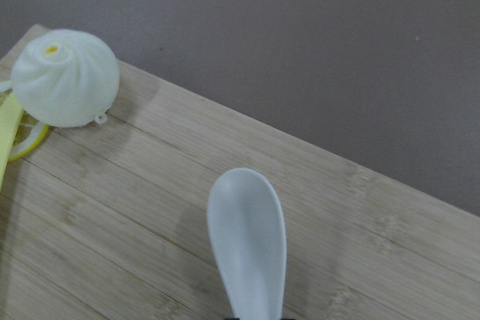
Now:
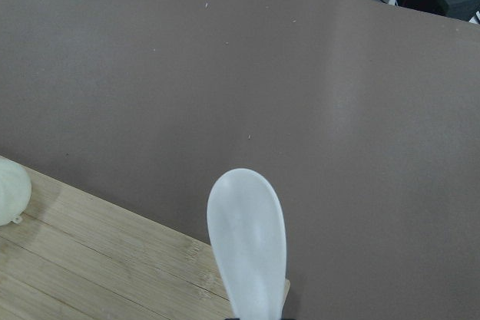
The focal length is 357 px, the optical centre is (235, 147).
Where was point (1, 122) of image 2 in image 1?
[74, 7]
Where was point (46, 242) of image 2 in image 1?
[140, 154]
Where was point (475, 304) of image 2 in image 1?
out of view
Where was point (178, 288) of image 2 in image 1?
[343, 234]
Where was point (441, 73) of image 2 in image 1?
out of view
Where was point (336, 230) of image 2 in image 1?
out of view
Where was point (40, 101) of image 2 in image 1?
out of view
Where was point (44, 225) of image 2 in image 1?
[136, 131]
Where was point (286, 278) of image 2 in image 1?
out of view
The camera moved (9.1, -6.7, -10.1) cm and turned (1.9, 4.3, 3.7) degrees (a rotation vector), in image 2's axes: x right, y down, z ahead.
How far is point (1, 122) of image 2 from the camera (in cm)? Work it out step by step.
Same point in image 1: (74, 7)
Lens distortion: small
Without the rotation = (74, 7) rotated by (-1.9, -4.3, -3.7) degrees = (34, 27)
Disparity in y = 27 - 122 = -95 px
Pixels from centre = 27 - 147 = -120 px
Depth = (focal length × move down - pixels from centre × move ahead) / disparity = (357 × (-6.7) - (-120) × (-10.1)) / (-95) = (-2391.9 - 1212) / (-95) = -3603.9 / (-95) = 37.9 cm
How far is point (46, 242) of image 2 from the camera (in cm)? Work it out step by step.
Same point in image 1: (140, 154)
Lens distortion: small
Without the rotation = (140, 154) rotated by (-1.9, -4.3, -3.7) degrees = (112, 173)
Disparity in y = 173 - 242 = -69 px
Pixels from centre = 173 - 147 = 26 px
Depth = (focal length × move down - pixels from centre × move ahead) / disparity = (357 × (-6.7) - 26 × (-10.1)) / (-69) = (-2391.9 - (-262.6)) / (-69) = -2129.3 / (-69) = 30.9 cm
